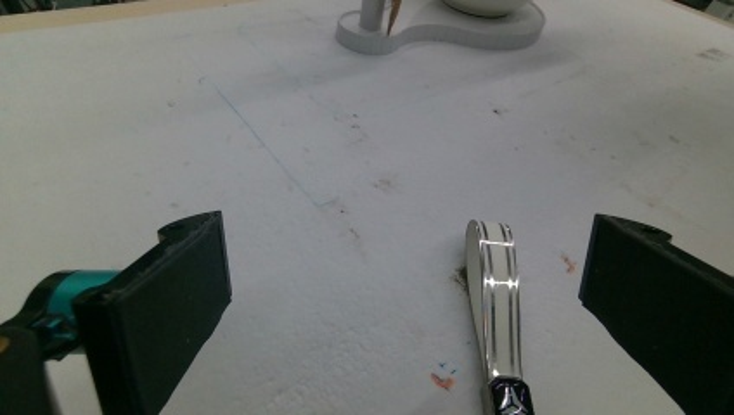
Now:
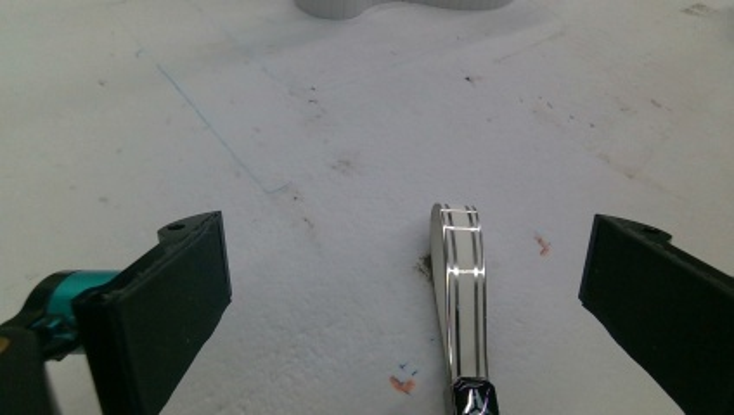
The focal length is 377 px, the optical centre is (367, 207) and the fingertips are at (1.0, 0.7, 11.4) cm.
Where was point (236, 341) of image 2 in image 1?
[292, 334]
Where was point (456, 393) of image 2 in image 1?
[492, 391]
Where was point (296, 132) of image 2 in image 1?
[341, 153]
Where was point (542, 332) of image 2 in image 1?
[571, 343]
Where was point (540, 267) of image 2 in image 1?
[567, 283]
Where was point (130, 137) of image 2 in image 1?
[195, 152]
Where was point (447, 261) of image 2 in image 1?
[483, 272]
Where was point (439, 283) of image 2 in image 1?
[475, 292]
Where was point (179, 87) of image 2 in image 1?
[237, 110]
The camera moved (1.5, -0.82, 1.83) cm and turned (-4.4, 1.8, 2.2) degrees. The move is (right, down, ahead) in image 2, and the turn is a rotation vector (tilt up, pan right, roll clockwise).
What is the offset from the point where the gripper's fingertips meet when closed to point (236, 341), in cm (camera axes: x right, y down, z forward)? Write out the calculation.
In image 1: (292, 334)
Lens distortion: small
With the camera's turn undone = (292, 334) rotated by (4.4, -1.8, -2.2) degrees = (286, 306)
Disparity in x = 286 - 236 = 50 px
Pixels from centre = 286 - 367 = -81 px
Depth = (focal length * move right - pixels from centre * move ahead) / disparity = (377 * 1.5 - (-81) * 1.83) / 50 = (565.5 - (-148.23)) / 50 = 713.73 / 50 = 14.3 cm
Right of the camera = (x - centre x) * depth / focal length = (236 - 367) * 14.3 / 377 = -5.0 cm
Down from the camera = (y - centre y) * depth / focal length = (341 - 207) * 14.3 / 377 = 5.1 cm
From the fingertips = (right, down, depth) - fingertips = (-5.0, 5.1, 14.3) - (1.0, 0.7, 11.4) = (-6.0, 4.4, 2.9) cm
If I closed now, would that point be between the fingertips? no
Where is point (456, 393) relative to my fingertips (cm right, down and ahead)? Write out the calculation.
In image 1: (492, 391)
Lens distortion: small
With the camera's turn undone = (492, 391) rotated by (4.4, -1.8, -2.2) degrees = (481, 350)
Disparity in y = 350 - 393 = -43 px
Pixels from centre = 350 - 207 = 143 px
Depth = (focal length * move down - pixels from centre * move ahead) / disparity = (377 * (-0.82) - 143 * 1.83) / (-43) = (-309.14 - 261.69) / (-43) = -570.83 / (-43) = 13.3 cm
Right of the camera = (x - centre x) * depth / focal length = (456 - 367) * 13.3 / 377 = 3.1 cm
Down from the camera = (y - centre y) * depth / focal length = (393 - 207) * 13.3 / 377 = 6.6 cm
From the fingertips = (right, down, depth) - fingertips = (3.1, 6.6, 13.3) - (1.0, 0.7, 11.4) = (2.1, 5.9, 1.9) cm
If I closed now, would that point be between the fingertips? no
